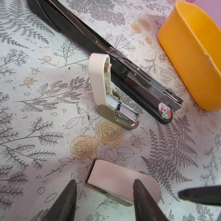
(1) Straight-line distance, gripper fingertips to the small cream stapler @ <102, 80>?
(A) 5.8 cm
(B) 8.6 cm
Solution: B
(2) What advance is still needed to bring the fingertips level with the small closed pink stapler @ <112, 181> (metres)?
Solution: 0.015 m
